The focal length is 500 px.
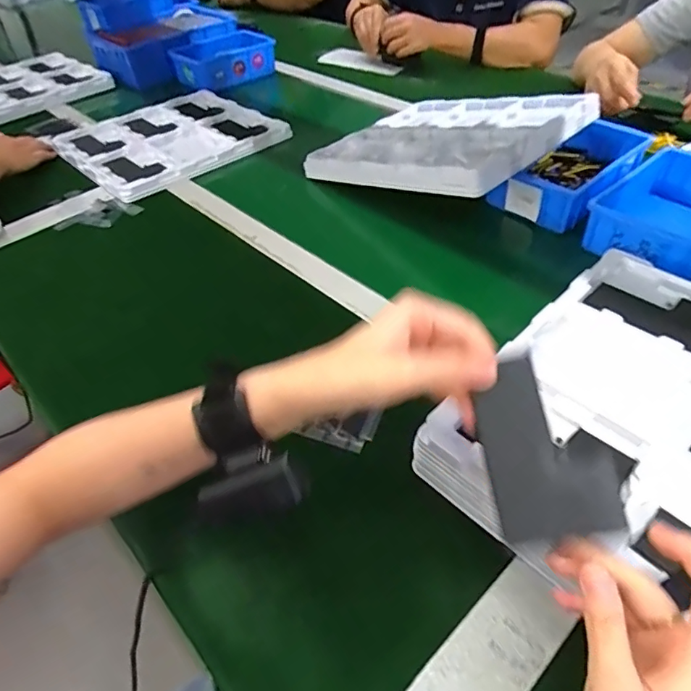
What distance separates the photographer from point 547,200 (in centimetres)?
61.9

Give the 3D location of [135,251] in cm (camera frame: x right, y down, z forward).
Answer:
(-30.7, -13.7, 73.9)

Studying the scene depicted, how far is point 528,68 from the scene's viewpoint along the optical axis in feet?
3.53

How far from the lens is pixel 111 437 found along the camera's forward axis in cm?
33.4

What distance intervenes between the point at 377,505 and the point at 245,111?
2.591 feet

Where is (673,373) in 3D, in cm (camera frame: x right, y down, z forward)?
(26.3, 2.2, 40.4)

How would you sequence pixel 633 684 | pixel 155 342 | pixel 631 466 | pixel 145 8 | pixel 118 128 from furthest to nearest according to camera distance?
1. pixel 145 8
2. pixel 118 128
3. pixel 155 342
4. pixel 631 466
5. pixel 633 684

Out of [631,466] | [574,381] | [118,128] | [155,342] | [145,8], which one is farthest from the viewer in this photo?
[145,8]

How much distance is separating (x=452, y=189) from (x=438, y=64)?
701 mm

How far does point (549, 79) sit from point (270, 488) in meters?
1.14

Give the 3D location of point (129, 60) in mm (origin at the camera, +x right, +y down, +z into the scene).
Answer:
(-520, -685, 1212)

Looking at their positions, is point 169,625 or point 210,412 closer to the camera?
point 210,412

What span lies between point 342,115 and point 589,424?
1.38 meters

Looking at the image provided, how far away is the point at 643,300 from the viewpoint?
470mm

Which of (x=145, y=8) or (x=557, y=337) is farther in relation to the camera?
(x=145, y=8)

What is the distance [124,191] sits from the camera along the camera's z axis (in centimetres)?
76.1

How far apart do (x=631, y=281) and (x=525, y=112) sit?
360mm

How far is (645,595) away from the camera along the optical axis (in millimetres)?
254

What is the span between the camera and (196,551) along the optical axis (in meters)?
0.36

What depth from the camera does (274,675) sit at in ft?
1.10

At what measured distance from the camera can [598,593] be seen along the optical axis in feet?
0.77

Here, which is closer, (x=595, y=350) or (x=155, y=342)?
(x=595, y=350)

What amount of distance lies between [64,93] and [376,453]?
1.22 metres
